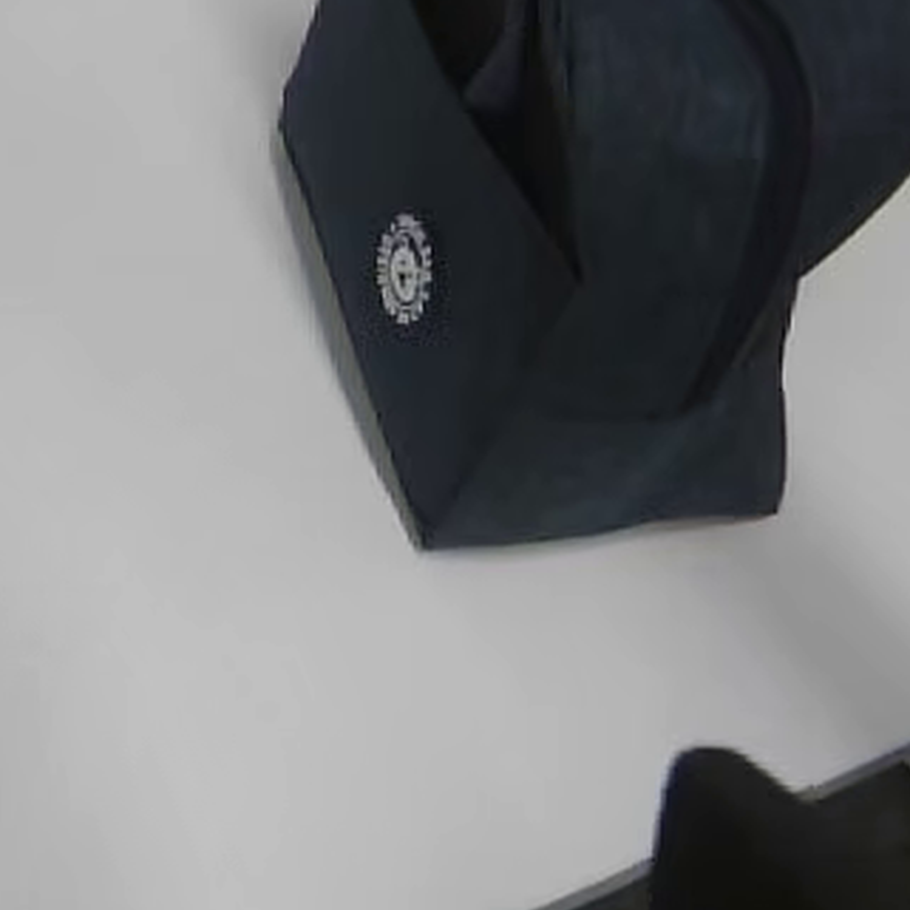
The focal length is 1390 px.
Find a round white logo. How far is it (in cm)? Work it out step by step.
Pixel: (403, 253)
Endpoints: (405, 214), (405, 324)
Size in the image = 324 − 214 = 110 px
Actual size ≈ 3.4 cm
Depth = focal length × actual size ÷ size in the image = 1390 × 3.4 ÷ 110 = 43.0 cm
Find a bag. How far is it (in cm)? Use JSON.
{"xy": [630, 55], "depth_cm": 33.2}
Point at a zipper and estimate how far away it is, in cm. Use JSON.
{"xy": [789, 140], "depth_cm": 32.8}
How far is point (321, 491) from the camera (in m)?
0.46
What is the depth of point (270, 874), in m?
0.37
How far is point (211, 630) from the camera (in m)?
0.42
